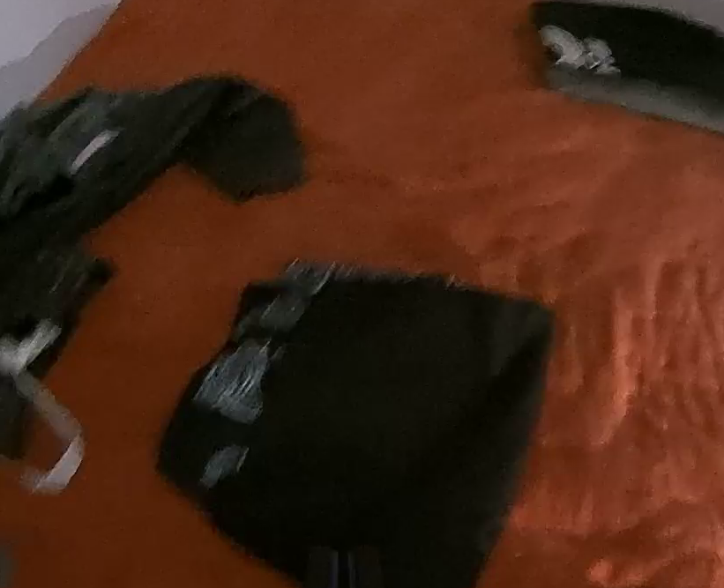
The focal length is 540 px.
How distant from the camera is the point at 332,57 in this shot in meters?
0.814

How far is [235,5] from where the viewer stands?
961mm

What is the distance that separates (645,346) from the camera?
1.655ft

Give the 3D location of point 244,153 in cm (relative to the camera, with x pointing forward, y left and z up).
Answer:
(66.1, 14.4, 18.1)

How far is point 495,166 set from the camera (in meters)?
0.655

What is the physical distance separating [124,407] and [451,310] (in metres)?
0.324

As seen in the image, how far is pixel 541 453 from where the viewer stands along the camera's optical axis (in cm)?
44.2

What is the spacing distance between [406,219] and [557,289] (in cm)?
18.3

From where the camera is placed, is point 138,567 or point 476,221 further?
point 476,221

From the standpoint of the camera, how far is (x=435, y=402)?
447 mm

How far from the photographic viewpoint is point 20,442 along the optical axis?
1.541 feet

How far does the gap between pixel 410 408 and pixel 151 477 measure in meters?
0.240

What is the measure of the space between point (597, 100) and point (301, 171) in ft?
1.484

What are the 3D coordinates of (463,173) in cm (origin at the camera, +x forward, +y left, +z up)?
(64.9, -12.2, 15.1)

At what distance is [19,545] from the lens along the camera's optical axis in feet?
1.333

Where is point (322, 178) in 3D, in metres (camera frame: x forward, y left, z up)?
(0.655, 0.047, 0.143)

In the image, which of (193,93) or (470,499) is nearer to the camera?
(470,499)

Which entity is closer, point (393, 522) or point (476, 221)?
point (393, 522)

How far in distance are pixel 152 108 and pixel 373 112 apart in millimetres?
294

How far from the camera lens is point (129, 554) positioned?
400 mm

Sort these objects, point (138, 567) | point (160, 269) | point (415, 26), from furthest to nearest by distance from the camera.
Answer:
point (415, 26) → point (160, 269) → point (138, 567)

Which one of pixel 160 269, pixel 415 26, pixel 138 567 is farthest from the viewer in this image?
pixel 415 26

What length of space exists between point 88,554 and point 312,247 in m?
0.385
